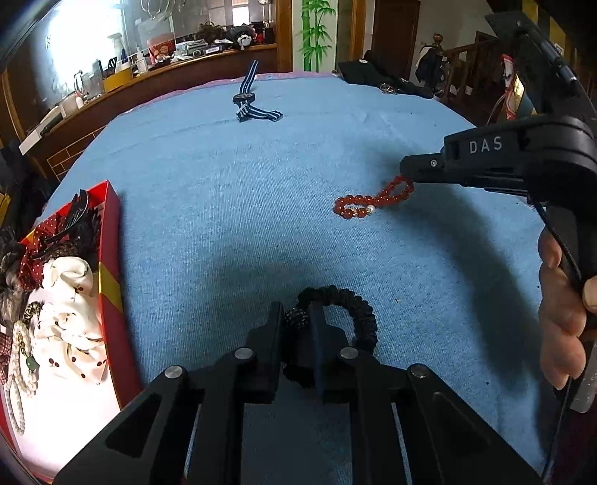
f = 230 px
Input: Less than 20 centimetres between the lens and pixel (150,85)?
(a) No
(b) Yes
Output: (a) No
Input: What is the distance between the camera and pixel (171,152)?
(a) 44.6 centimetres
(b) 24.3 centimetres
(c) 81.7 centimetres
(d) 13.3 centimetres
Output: (b) 24.3 centimetres
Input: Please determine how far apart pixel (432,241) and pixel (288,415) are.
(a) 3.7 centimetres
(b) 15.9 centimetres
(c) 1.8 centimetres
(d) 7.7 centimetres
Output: (b) 15.9 centimetres
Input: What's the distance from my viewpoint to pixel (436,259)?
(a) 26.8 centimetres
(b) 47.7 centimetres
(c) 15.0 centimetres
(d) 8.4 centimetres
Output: (c) 15.0 centimetres
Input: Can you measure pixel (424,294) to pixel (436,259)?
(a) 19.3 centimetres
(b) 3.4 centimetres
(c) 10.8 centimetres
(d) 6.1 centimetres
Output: (b) 3.4 centimetres
